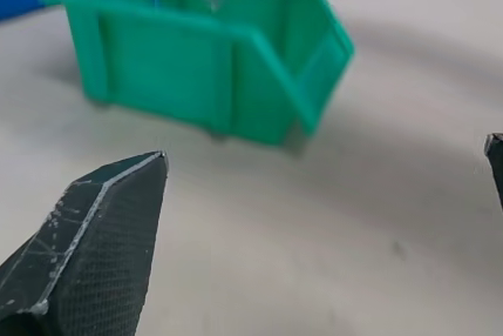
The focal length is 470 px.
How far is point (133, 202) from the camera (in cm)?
8.0
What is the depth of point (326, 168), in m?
0.266
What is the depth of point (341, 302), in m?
0.191
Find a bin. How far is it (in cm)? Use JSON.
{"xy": [251, 66], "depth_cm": 25.5}
